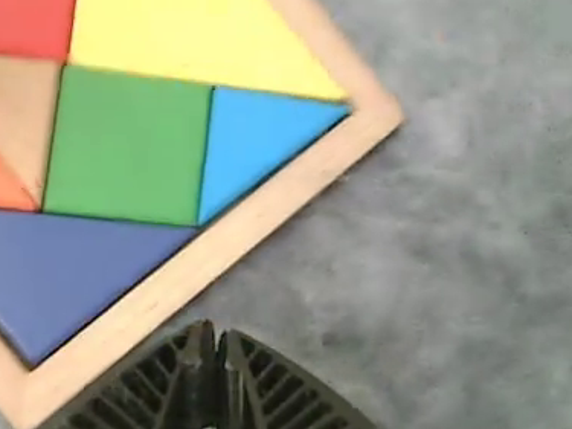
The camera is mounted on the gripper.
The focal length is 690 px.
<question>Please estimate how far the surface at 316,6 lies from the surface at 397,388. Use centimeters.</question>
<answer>approximately 10.0 cm</answer>
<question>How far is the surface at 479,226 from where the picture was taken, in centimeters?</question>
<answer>approximately 18.4 cm</answer>
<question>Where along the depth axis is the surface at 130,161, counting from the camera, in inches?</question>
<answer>approximately 6.5 in</answer>
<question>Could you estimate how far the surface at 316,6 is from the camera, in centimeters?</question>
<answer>approximately 18.0 cm</answer>
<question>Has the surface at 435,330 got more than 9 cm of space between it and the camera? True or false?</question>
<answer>true</answer>
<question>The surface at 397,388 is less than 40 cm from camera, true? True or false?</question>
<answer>true</answer>
